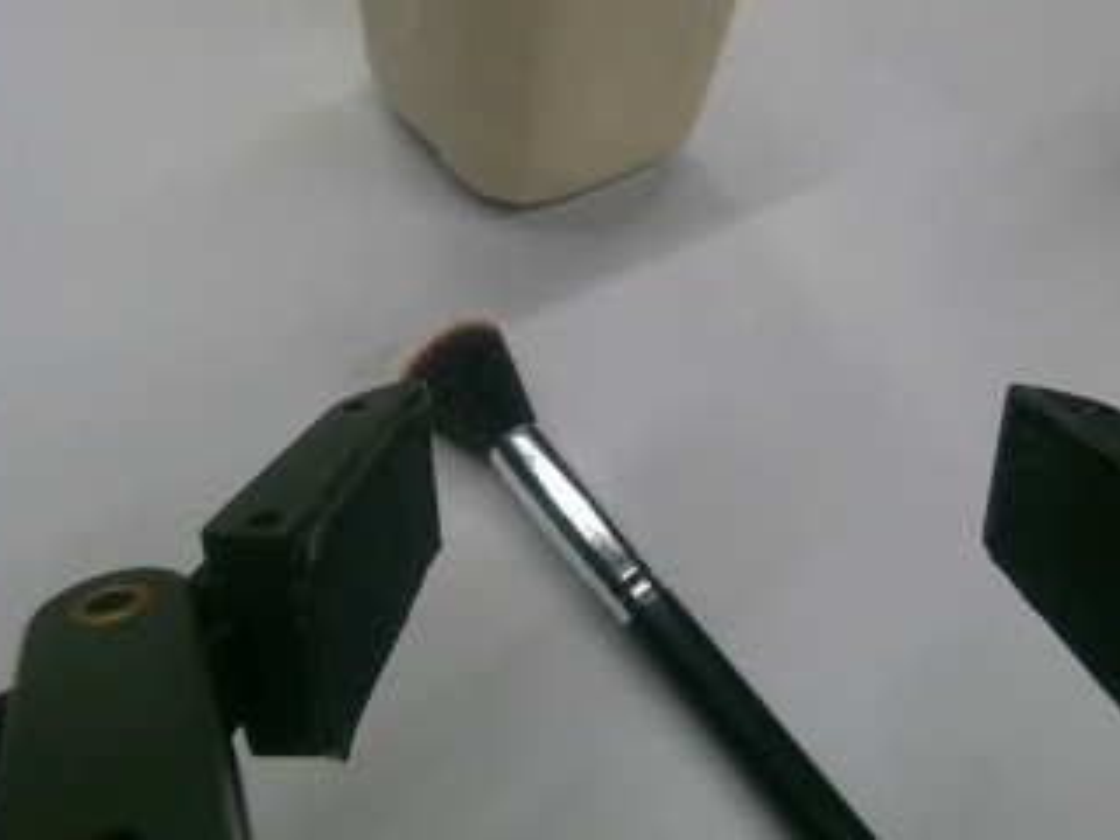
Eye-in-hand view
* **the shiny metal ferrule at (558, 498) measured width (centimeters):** 1.2
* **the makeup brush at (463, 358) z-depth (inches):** 6.6
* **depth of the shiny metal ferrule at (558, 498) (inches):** 6.2
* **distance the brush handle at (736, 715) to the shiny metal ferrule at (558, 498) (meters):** 0.055
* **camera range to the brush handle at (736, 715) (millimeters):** 143
